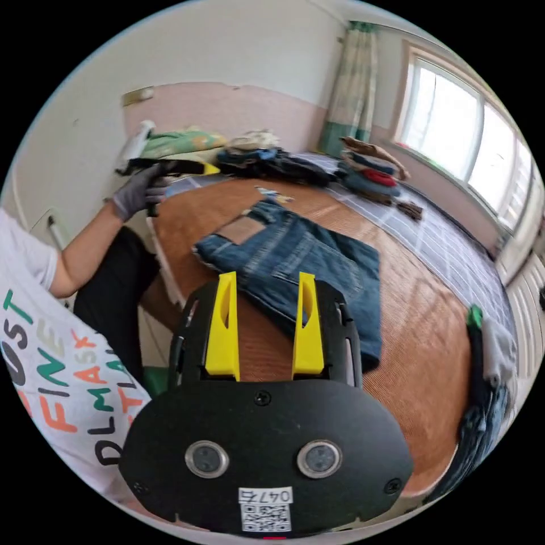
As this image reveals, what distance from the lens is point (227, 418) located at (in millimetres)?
39

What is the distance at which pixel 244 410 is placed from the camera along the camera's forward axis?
4.2 cm

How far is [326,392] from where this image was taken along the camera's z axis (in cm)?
4.7

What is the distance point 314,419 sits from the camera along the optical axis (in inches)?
1.54

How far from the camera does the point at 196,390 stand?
0.151 ft

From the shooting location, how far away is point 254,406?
0.043 metres

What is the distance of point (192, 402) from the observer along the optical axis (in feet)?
0.137

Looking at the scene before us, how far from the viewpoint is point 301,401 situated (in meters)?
0.045

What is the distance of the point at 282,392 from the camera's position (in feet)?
0.156
